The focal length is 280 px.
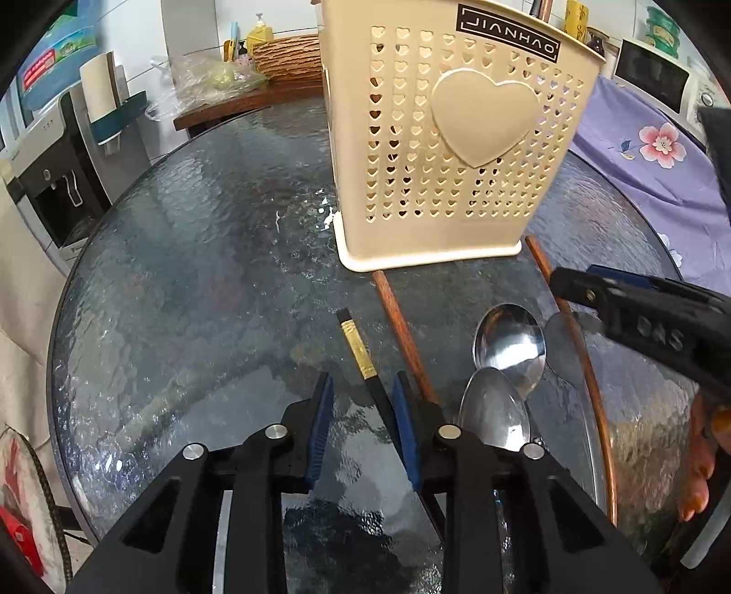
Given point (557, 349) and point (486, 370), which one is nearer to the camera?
point (486, 370)

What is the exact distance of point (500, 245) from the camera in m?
0.176

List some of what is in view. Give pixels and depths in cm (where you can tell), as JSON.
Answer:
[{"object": "woven basket", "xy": [288, 57]}, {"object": "microwave", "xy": [654, 78]}, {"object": "black chopstick", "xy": [381, 402], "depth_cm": 12.8}, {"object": "cream utensil holder", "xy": [457, 137], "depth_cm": 10.3}]

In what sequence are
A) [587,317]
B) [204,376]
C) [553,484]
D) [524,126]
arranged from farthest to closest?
[587,317], [204,376], [524,126], [553,484]

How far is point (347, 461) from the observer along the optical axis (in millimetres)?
113

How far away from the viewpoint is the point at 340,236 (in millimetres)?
182

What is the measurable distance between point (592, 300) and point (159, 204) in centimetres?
37.6

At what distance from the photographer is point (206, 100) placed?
1.665 ft

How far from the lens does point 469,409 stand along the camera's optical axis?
0.109m

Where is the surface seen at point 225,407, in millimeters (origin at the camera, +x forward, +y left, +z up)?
(124, 72, -51)

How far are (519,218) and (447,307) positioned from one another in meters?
0.078

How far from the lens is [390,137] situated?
3.99 inches

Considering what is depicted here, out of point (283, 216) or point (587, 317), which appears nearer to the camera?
point (587, 317)

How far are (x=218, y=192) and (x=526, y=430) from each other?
306 mm

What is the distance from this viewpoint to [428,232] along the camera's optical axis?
0.156 metres

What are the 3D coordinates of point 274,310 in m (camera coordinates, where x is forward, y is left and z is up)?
(0.157, 0.053, -0.002)

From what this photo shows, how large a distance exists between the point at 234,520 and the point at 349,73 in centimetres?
13.6

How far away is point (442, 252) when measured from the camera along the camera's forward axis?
0.173 metres
